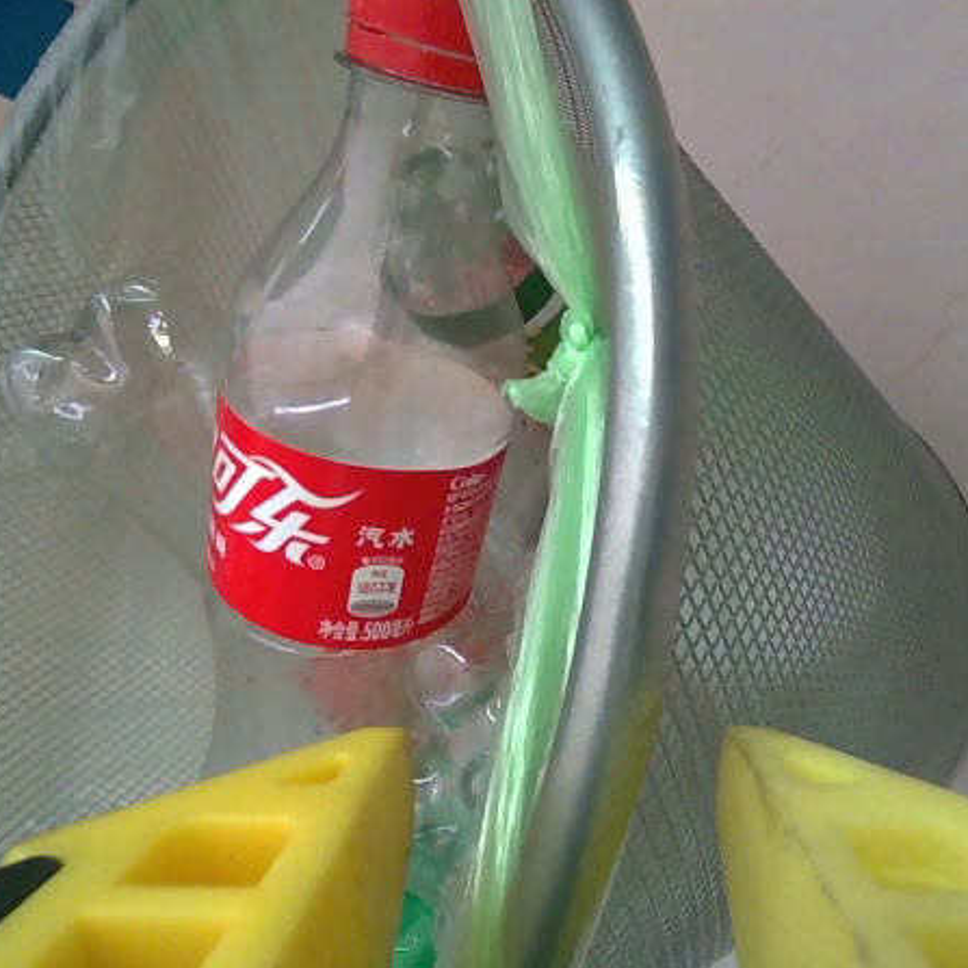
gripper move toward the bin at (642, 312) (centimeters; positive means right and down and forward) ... (+1, -5, +1)
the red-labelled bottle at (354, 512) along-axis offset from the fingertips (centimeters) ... 7
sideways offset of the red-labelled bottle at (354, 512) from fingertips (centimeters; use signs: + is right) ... -4
